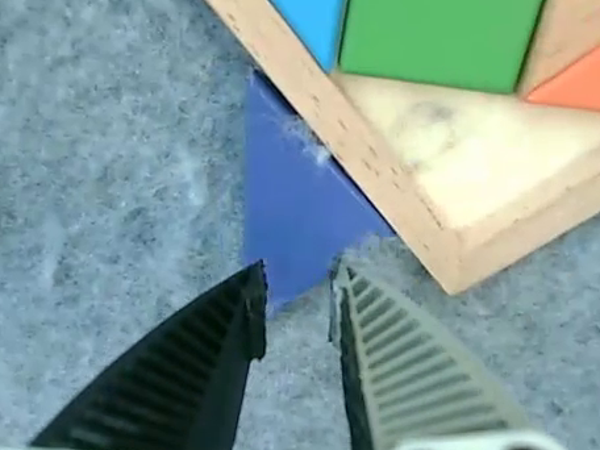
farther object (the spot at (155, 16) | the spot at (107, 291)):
the spot at (107, 291)
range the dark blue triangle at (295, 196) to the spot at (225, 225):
21 millimetres
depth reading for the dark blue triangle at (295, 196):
135 millimetres
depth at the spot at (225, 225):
145 millimetres
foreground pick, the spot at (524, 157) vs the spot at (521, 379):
the spot at (524, 157)
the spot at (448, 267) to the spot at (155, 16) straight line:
88 millimetres
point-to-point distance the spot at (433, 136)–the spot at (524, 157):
22 millimetres
